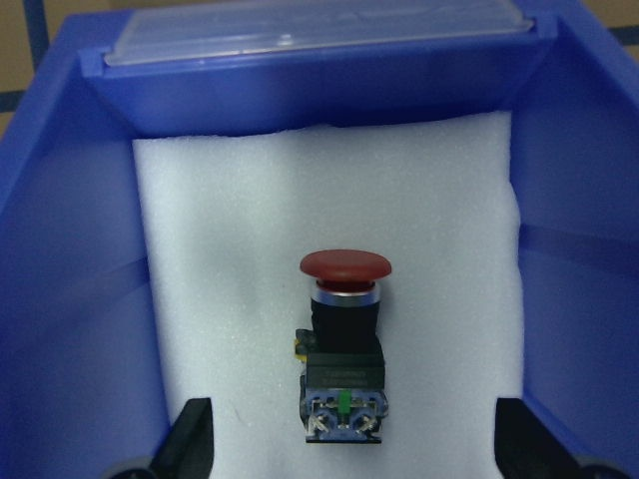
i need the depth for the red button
~183 millimetres
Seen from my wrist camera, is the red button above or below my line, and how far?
up: 43 millimetres
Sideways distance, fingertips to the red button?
left: 5 millimetres
